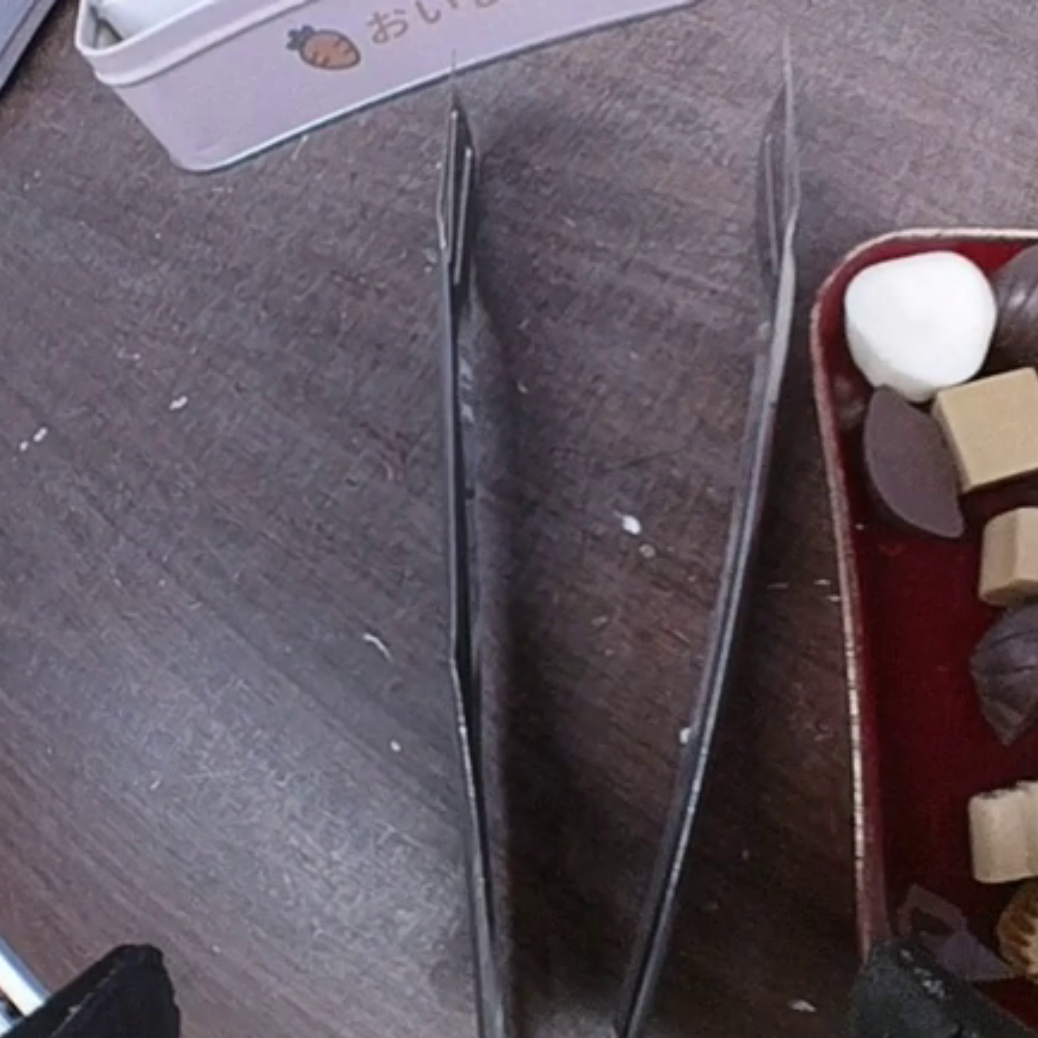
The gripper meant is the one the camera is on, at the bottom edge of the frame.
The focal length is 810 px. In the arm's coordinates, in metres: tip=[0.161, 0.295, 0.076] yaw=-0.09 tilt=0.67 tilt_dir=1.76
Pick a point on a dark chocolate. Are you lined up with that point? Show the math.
Dark chocolate: pixel (1027, 657)
Where the gripper would land if it went straight down: (579, 906)
Offset right in the picture ≈ 0.086 m
Offset up in the picture ≈ 0.043 m
Picture right, in the arm's axes = (cos(yaw), sin(yaw)) = (cos(-0.09), sin(-0.09)) = (0.996, -0.090)
Picture up, in the arm's axes = (-sin(yaw), cos(yaw)) = (0.090, 0.996)
Move = offset right * picture right + offset up * picture up = 0.086 * (0.996, -0.090) + 0.043 * (0.090, 0.996) = (0.090, 0.035) m
Target = tip + move = (0.161, 0.295) + (0.090, 0.035) = (0.251, 0.330) m
Distance to move = sqrt(0.090^2 + 0.035^2) = 0.097 m
Lined up (within 0.02 m)? 0.097 >= 0.02, so no
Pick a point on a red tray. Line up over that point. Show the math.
Red tray: pixel (927, 752)
Where the gripper would land if it went straight down: (579, 906)
Offset right in the picture ≈ 0.072 m
Offset up in the picture ≈ 0.028 m
Picture right, in the arm's axes = (cos(yaw), sin(yaw)) = (cos(-0.09), sin(-0.09)) = (0.996, -0.090)
Picture up, in the arm's axes = (-sin(yaw), cos(yaw)) = (0.090, 0.996)
Move = offset right * picture right + offset up * picture up = 0.072 * (0.996, -0.090) + 0.028 * (0.090, 0.996) = (0.074, 0.021) m
Target = tip + move = (0.161, 0.295) + (0.074, 0.021) = (0.235, 0.316) m
Distance to move = sqrt(0.074^2 + 0.021^2) = 0.077 m
Lined up already (within 0.02 m)? 0.077 >= 0.02, so no
